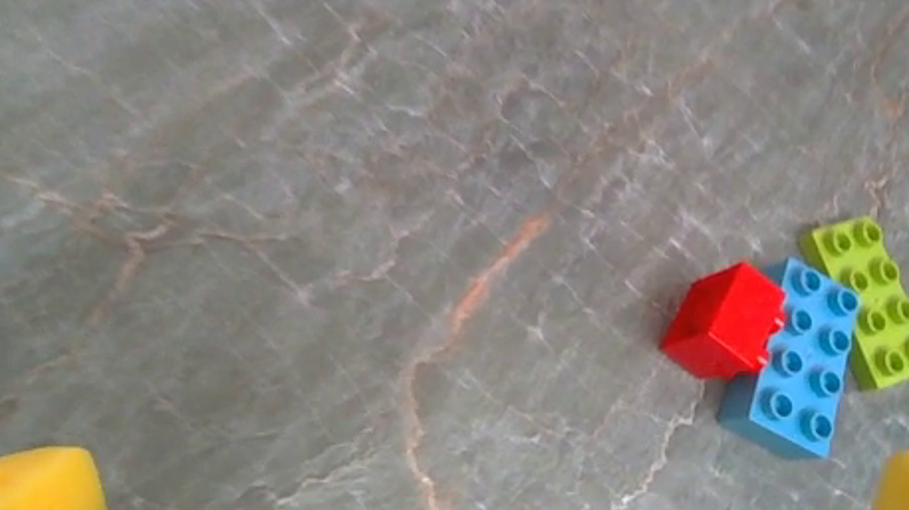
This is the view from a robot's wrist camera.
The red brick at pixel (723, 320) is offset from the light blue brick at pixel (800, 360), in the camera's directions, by 3 cm to the left, 2 cm up and 1 cm back.
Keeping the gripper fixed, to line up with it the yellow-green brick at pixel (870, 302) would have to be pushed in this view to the left.
